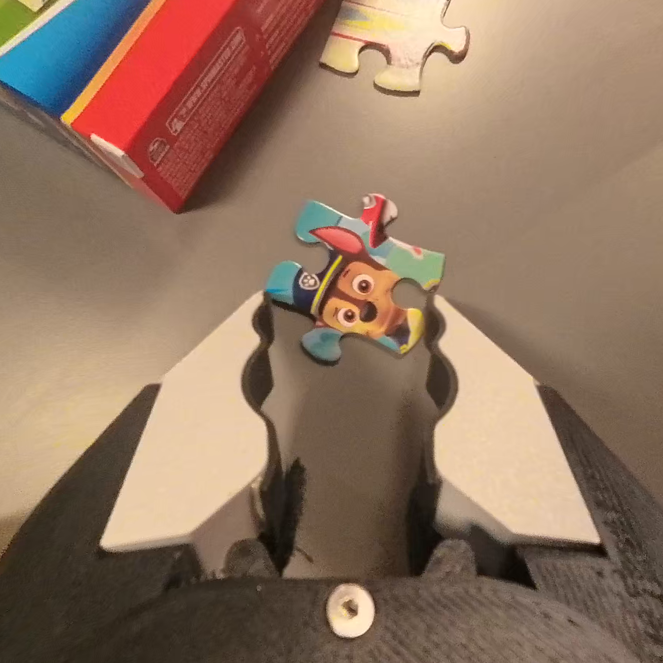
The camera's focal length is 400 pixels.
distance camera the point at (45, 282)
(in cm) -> 16.0cm
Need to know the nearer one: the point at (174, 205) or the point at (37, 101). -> the point at (37, 101)
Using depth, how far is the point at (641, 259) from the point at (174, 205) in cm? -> 18.5cm
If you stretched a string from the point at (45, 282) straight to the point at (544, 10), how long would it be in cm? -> 23.6cm
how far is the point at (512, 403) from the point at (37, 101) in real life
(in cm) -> 15.9cm
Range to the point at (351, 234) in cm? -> 15.8cm
